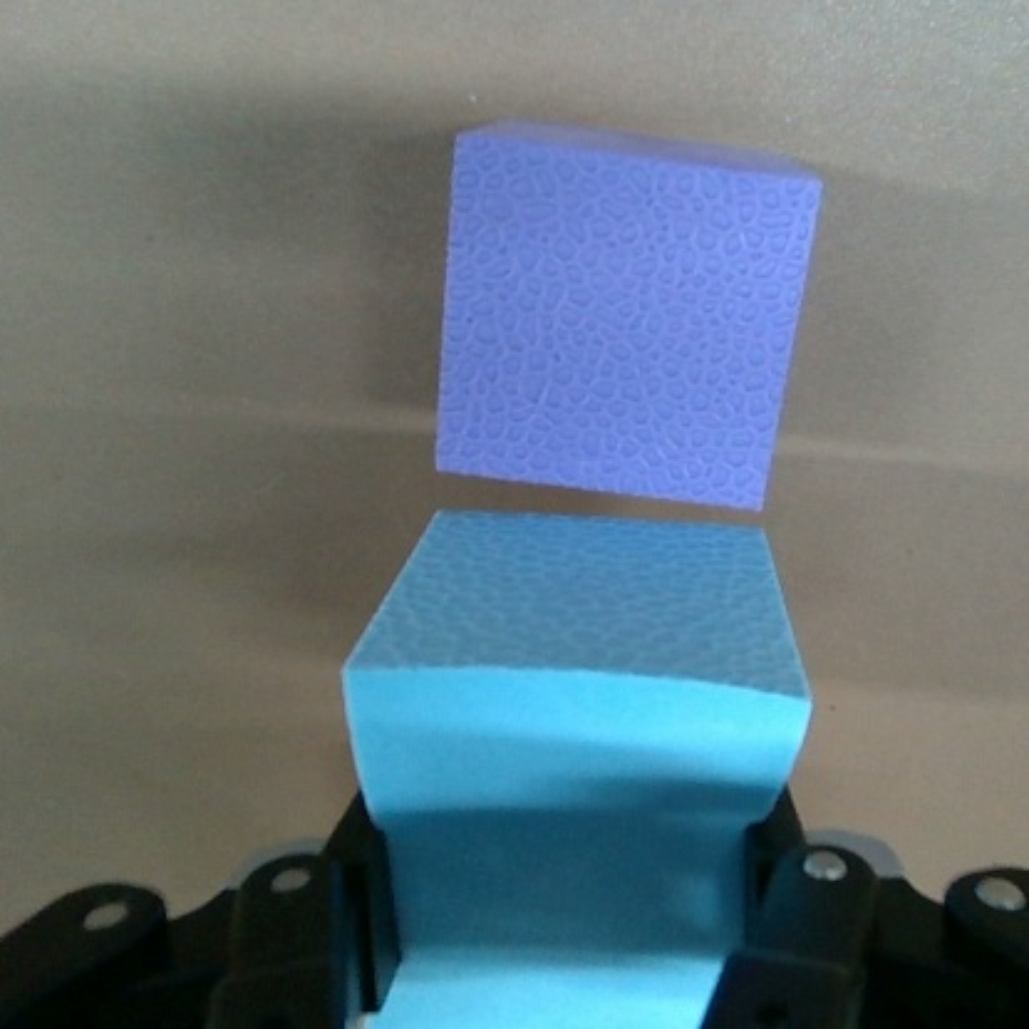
### the purple block at x=621, y=311, width
No need to be exact.
about 6 cm

### Between the blue block at x=581, y=745 and the purple block at x=621, y=311, which is nearer the lens?
the blue block

### How far do you reckon the purple block at x=621, y=311 is from the blue block at x=581, y=745? No need to be exact.
about 7 cm

